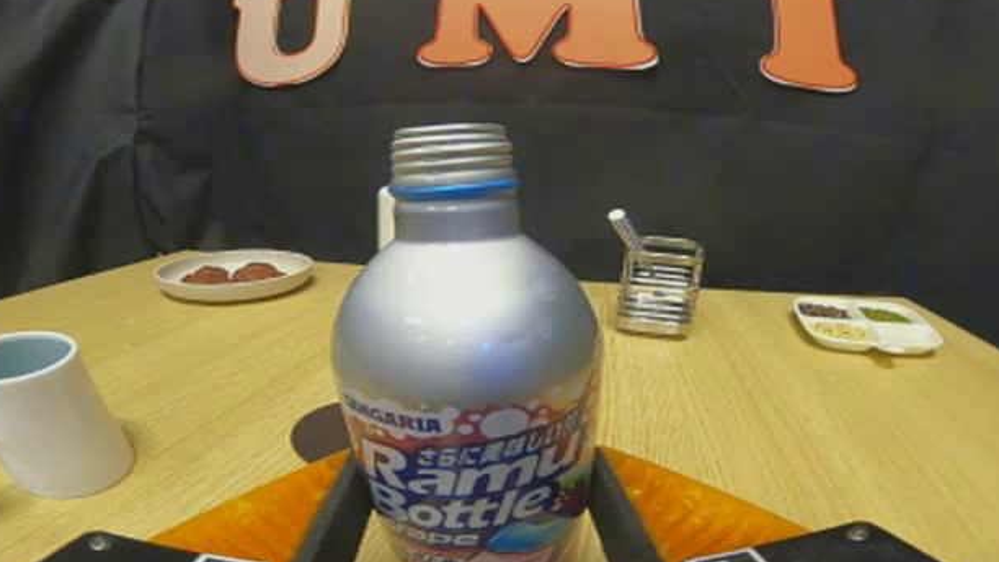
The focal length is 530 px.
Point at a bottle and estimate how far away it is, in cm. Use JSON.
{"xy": [466, 383], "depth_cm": 10.4}
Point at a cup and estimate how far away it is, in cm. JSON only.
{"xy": [36, 415], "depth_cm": 18.8}
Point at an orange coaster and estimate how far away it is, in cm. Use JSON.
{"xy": [710, 512], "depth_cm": 10.1}
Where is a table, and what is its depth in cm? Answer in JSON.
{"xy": [872, 430], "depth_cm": 28.0}
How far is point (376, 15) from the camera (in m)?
0.78
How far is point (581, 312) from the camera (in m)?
0.12
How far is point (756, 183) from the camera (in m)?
0.70
